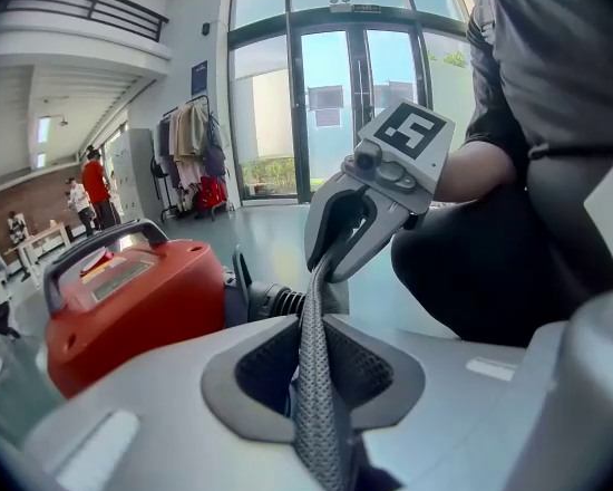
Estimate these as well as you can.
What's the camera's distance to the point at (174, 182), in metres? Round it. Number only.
1.4
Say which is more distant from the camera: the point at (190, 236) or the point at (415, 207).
point at (190, 236)
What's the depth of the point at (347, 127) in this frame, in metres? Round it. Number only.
1.4
